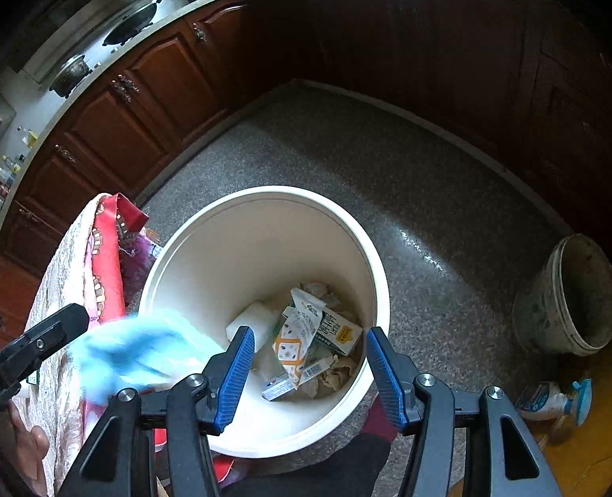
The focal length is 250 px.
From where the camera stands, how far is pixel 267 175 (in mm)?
964

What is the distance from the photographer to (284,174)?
36.99 inches

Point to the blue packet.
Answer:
[137,353]

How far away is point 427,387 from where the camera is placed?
0.065 m

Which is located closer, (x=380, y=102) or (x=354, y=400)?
(x=354, y=400)

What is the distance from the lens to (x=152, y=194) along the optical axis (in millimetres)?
1179

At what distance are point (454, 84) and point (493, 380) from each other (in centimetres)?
90.3

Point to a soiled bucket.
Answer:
[569, 297]

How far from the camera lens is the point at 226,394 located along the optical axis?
0.238ft

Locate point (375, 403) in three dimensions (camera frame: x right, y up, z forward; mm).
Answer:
(169, -368, 489)

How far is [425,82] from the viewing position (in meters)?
0.666

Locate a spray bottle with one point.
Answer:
(553, 398)

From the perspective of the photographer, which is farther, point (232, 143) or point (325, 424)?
point (232, 143)

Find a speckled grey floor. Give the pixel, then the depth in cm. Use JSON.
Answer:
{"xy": [423, 187], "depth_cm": 74.3}

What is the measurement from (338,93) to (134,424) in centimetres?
141.8

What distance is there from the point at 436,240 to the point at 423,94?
578 millimetres

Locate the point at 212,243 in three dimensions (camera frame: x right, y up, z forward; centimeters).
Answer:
(-12.1, 0.7, 30.4)

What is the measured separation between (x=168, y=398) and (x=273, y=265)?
31.5 cm

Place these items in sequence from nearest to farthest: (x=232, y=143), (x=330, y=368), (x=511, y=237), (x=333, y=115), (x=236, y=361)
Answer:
(x=236, y=361)
(x=330, y=368)
(x=511, y=237)
(x=333, y=115)
(x=232, y=143)

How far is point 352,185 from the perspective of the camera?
0.825m

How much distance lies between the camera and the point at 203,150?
1237mm

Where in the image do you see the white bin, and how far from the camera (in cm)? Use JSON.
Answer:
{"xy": [263, 243], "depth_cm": 33.4}
